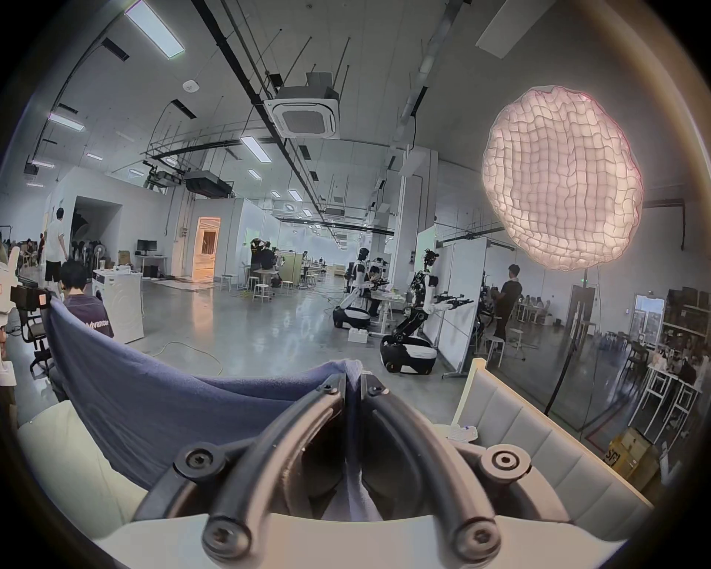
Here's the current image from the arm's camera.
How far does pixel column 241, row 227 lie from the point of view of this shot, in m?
approx. 5.941 metres
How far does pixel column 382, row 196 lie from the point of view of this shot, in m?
approx. 6.493 metres
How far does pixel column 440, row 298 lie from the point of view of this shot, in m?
approx. 2.502 metres
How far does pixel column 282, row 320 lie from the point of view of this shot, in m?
approx. 3.794 metres
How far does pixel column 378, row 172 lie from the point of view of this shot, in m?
approx. 6.343 metres
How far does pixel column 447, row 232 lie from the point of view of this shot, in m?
approx. 6.406 metres
